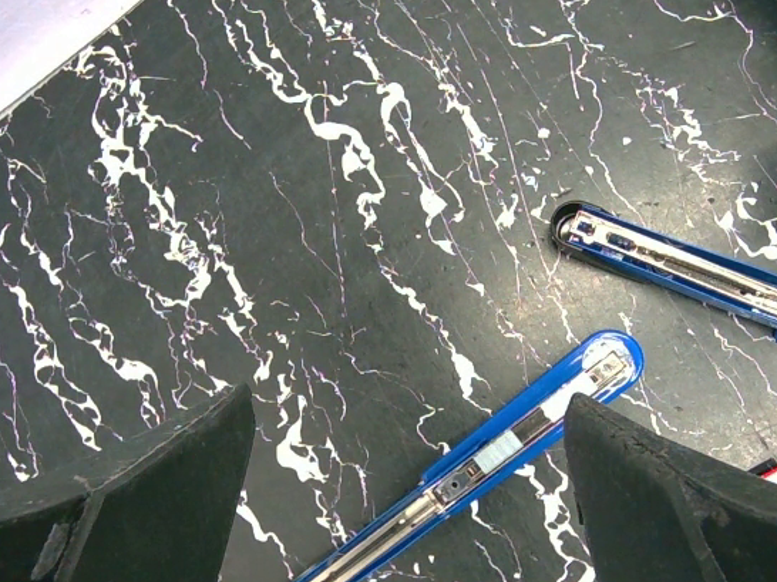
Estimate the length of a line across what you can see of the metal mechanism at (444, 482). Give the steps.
Actual span ~ 3.2 cm
Opposite edges: (432, 467), (464, 507)
Apparent span = sqrt((464 - 432)**2 + (507 - 467)**2) = 51 px
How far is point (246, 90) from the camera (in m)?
0.387
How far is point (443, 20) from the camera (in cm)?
35.7
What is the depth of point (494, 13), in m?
0.350
